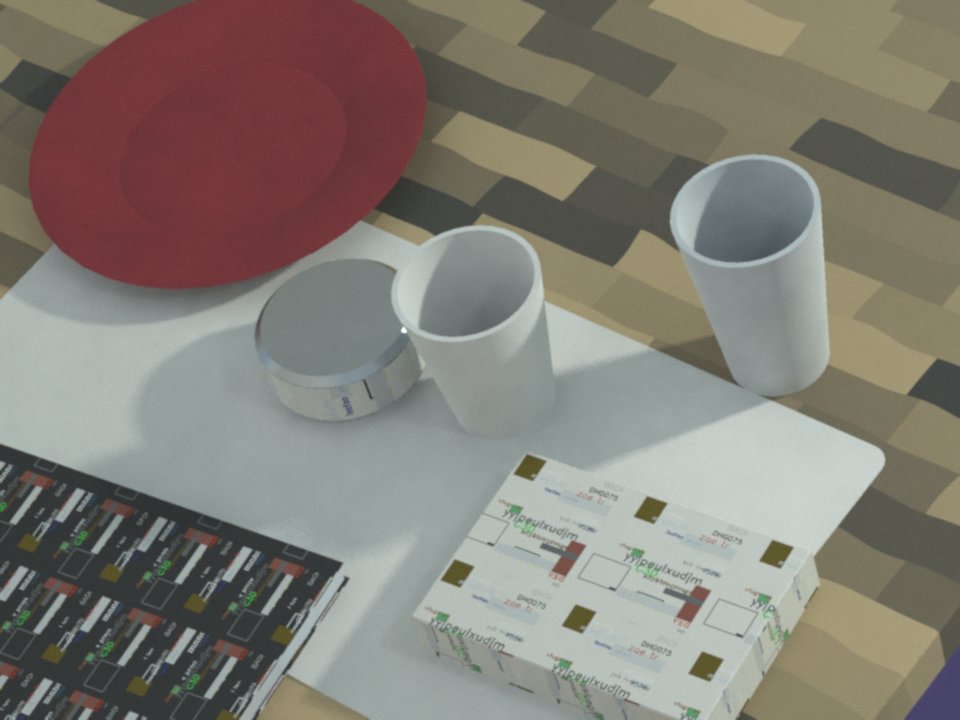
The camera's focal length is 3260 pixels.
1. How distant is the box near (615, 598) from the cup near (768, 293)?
16 cm.
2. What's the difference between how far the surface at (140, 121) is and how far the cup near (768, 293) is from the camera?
29 cm.
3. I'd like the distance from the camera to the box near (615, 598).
149 cm.
